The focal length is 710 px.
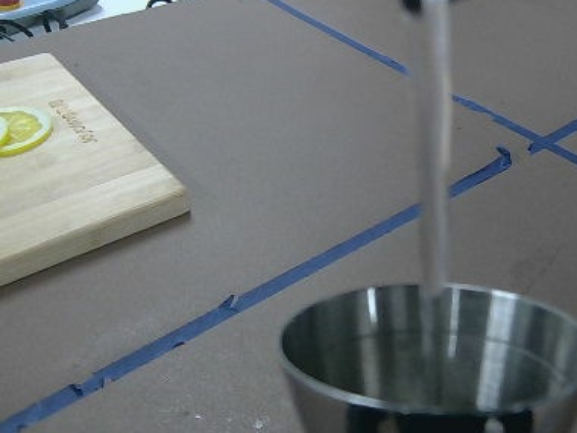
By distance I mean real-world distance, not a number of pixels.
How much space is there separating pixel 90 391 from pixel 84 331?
1.53 inches

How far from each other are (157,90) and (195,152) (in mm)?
101

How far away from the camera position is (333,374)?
117mm

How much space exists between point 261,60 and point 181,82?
2.95 inches

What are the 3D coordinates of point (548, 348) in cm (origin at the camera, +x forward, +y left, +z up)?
(10.8, -4.1, -2.1)

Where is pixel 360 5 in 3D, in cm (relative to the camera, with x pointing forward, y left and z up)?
(70.8, -7.3, 21.5)

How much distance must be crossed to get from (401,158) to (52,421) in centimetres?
27.3

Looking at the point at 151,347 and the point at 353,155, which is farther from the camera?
the point at 353,155

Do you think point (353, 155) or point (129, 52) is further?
point (129, 52)

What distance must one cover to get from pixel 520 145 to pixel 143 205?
26.3 centimetres

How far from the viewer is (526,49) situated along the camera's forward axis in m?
0.617

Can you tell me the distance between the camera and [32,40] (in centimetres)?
64.9

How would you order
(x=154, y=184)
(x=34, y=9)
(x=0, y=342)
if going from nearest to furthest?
(x=0, y=342)
(x=154, y=184)
(x=34, y=9)

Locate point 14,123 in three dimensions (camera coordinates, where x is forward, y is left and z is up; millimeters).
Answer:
(492, 182, 62)

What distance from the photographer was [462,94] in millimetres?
553

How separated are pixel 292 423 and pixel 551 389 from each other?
0.737ft

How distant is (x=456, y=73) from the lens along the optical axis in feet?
1.916

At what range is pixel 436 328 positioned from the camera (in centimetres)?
11.9

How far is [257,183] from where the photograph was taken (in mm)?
466

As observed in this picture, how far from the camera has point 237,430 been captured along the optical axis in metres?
0.317

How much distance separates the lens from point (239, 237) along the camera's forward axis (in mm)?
421

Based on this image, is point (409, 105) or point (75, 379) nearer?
point (75, 379)

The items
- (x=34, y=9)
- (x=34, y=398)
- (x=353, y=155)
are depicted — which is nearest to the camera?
(x=34, y=398)
